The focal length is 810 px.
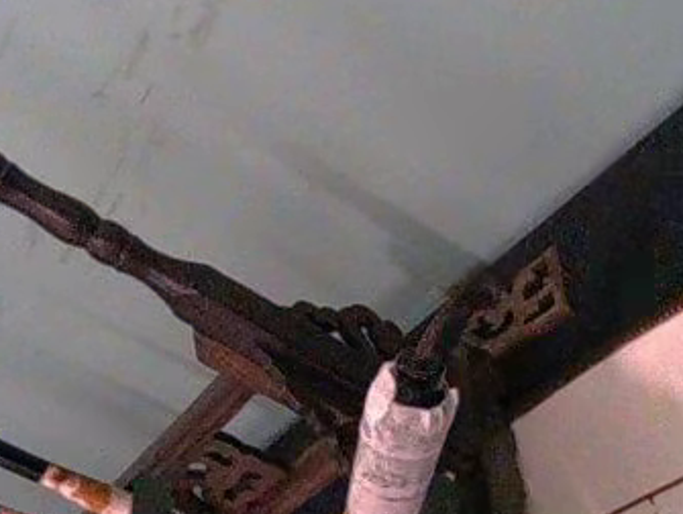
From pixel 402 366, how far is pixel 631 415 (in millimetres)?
150

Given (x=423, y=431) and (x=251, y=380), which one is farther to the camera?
(x=251, y=380)

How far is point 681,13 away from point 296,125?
0.150 metres

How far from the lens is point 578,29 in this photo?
1.009 feet

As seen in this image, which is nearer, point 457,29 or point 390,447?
point 390,447

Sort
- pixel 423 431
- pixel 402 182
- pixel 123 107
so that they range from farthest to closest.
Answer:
1. pixel 402 182
2. pixel 123 107
3. pixel 423 431

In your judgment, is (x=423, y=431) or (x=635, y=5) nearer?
(x=423, y=431)

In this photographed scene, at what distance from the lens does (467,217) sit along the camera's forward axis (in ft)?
1.204

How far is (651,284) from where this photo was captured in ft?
0.931

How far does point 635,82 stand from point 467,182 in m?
0.076

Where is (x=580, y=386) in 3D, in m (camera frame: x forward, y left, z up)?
(0.283, -0.080, -0.044)

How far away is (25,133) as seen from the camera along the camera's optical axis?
1.120ft

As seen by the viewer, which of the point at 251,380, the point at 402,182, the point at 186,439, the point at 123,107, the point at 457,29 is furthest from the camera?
the point at 402,182

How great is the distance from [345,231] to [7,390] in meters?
0.238

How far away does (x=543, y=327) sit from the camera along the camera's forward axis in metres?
0.315

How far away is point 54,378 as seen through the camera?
1.486ft

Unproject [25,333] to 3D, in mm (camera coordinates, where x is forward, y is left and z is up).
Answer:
(429, 175, -42)

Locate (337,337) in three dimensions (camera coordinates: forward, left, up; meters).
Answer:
(0.282, 0.002, -0.028)

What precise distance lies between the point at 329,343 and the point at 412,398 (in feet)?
0.418

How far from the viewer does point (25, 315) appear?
1.373 feet

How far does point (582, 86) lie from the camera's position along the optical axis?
0.323 meters

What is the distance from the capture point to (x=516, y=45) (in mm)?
312

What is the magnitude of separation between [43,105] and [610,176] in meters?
0.237
